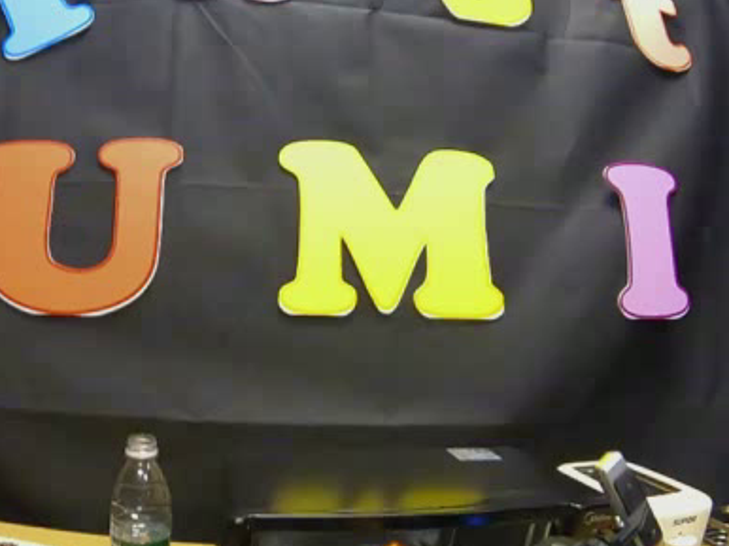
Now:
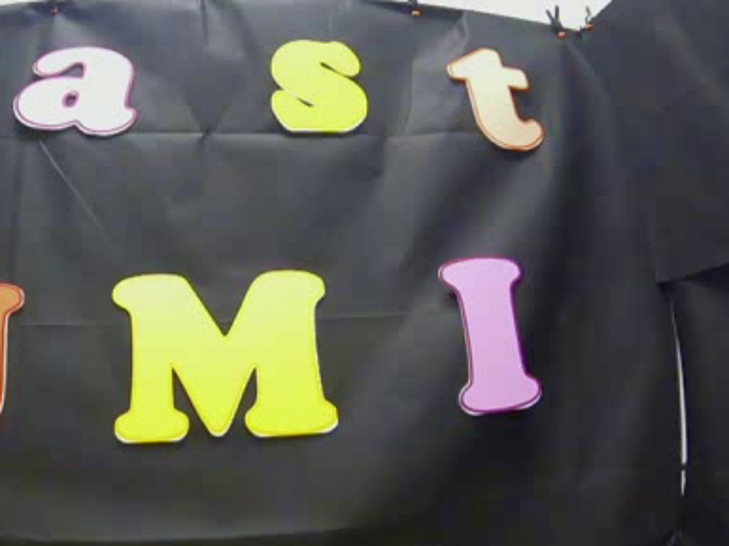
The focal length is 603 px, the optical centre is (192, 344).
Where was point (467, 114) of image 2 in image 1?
[623, 28]
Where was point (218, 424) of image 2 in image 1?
[386, 300]
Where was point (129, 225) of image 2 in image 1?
[296, 90]
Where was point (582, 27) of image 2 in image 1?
out of view
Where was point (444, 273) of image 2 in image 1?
[608, 174]
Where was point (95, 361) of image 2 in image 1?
[259, 226]
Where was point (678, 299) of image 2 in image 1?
out of view
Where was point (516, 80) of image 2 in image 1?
[666, 6]
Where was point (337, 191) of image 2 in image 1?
[503, 81]
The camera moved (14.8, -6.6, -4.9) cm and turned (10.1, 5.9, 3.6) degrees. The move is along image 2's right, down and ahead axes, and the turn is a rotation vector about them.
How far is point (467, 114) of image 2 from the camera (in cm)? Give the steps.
Match in image 1: (623, 28)
Lens distortion: too large to triangulate
Depth by eye ≈ 99.1 cm
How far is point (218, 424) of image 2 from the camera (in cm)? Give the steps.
Match in image 1: (386, 300)
Lens distortion: too large to triangulate
Depth by eye ≈ 87.9 cm
